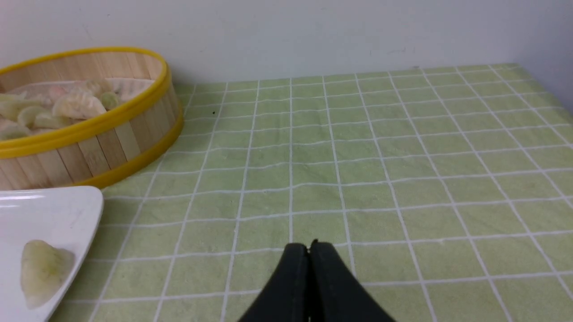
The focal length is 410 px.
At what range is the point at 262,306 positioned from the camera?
0.08 meters

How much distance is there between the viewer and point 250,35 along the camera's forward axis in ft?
1.88

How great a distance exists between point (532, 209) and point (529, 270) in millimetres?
71

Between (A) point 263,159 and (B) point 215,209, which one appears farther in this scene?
(A) point 263,159

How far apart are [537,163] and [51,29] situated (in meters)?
0.63

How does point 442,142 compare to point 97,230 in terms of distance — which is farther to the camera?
point 442,142

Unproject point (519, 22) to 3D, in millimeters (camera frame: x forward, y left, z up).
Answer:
(555, -305, 199)

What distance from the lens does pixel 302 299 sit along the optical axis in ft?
0.28

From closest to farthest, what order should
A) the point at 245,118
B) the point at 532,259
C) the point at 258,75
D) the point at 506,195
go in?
the point at 532,259 < the point at 506,195 < the point at 245,118 < the point at 258,75

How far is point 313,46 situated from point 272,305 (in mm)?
538

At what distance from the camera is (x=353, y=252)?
1.045ft

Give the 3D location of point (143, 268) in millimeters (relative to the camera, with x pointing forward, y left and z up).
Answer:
(322, 119, -79)

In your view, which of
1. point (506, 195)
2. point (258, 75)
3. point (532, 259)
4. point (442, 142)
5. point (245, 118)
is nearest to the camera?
point (532, 259)

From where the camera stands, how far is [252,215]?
1.189ft

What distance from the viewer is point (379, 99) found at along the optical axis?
1.733 ft

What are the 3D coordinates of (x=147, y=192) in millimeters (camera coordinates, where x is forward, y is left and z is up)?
(402, 145, -24)

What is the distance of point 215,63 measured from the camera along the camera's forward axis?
0.60 metres

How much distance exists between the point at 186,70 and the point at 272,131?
0.21 metres

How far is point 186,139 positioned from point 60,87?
0.670 ft

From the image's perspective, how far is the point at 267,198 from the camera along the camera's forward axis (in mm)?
381

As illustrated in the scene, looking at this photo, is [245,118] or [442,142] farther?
[245,118]

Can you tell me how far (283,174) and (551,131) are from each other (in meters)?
0.29

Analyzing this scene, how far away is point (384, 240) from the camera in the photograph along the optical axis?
1.066ft
